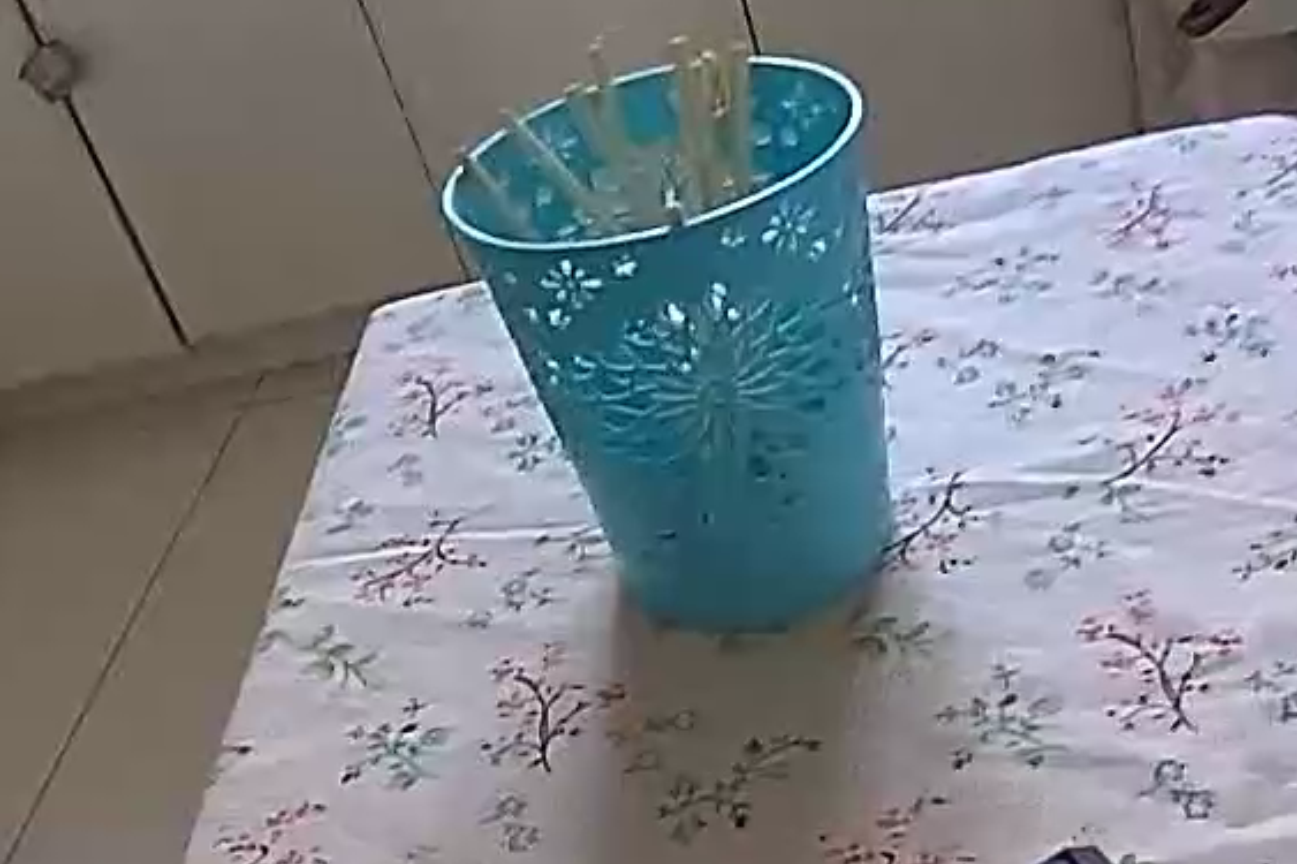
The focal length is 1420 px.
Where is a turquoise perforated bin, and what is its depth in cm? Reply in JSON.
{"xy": [701, 369], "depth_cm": 40.6}
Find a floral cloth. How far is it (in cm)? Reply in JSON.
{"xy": [1134, 646], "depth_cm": 40.0}
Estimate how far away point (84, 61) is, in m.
1.469
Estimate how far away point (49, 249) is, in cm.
163.6
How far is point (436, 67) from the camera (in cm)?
140.3
